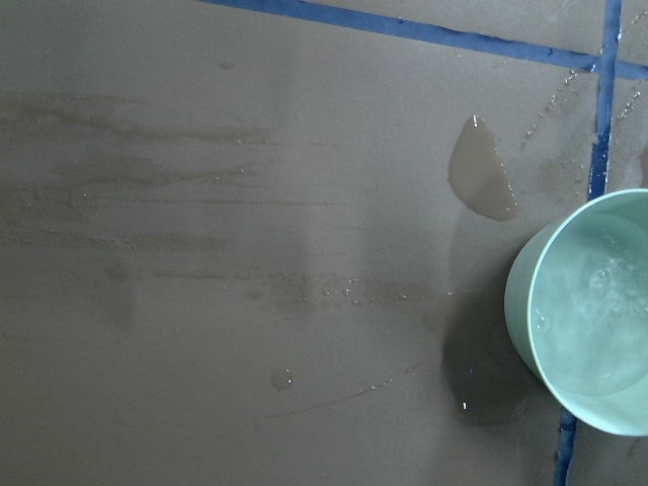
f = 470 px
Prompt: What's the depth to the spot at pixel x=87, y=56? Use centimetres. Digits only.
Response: 24.1

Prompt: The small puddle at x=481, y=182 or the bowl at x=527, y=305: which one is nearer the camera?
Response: bowl

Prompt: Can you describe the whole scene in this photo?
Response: A pale green, round container with clear liquid in it sits at the right edge of a flat grey-brown surface. The surface is marked with wet streaks, droplets and small pools, and blue lines cross it near the top and right.

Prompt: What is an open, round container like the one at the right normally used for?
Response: Holding liquids or food

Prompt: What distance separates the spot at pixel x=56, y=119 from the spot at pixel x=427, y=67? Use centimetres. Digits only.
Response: 19.9

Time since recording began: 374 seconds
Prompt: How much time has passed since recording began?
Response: 374 seconds have passed since recording began.

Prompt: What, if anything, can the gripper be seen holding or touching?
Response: Nothing; no gripper is visible

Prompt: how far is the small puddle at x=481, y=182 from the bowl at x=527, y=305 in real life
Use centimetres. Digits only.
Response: 7.6

